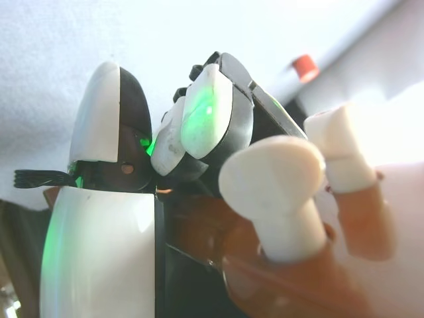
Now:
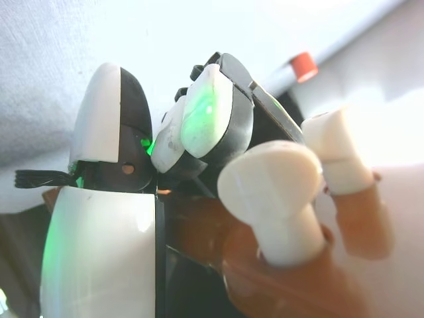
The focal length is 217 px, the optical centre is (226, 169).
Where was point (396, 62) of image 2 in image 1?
[394, 62]
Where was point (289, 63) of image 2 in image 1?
[291, 65]
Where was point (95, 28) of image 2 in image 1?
[124, 12]
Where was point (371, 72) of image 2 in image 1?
[372, 74]
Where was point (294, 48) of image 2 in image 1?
[295, 49]
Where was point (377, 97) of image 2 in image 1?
[379, 96]
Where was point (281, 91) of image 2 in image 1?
[287, 97]
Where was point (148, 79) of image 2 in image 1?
[164, 68]
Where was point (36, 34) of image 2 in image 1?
[79, 13]
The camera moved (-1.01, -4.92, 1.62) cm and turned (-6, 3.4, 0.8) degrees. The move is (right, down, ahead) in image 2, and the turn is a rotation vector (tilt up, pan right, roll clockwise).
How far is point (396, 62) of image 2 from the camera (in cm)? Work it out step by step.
In image 1: (394, 62)
Lens distortion: small
With the camera's turn undone = (394, 62) rotated by (6, -3.4, -0.8) degrees = (382, 35)
Parallax in y = 35 − 62 = -27 px
Pixels from centre = 35 − 169 = -134 px
Depth = (focal length × move down − pixels from centre × move ahead) ÷ parallax = (217 × (-4.92) − (-134) × 1.62) ÷ (-27) = (-1067.64 − (-217.08)) ÷ (-27) = -850.56 ÷ (-27) = 31.5 cm
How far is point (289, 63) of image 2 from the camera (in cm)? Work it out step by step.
In image 1: (291, 65)
Lens distortion: small
With the camera's turn undone = (291, 65) rotated by (6, -3.4, -0.8) degrees = (279, 37)
Parallax in y = 37 − 63 = -26 px
Pixels from centre = 37 − 169 = -132 px
Depth = (focal length × move down − pixels from centre × move ahead) ÷ parallax = (217 × (-4.92) − (-132) × 1.62) ÷ (-26) = (-1067.64 − (-213.84)) ÷ (-26) = -853.8 ÷ (-26) = 32.8 cm
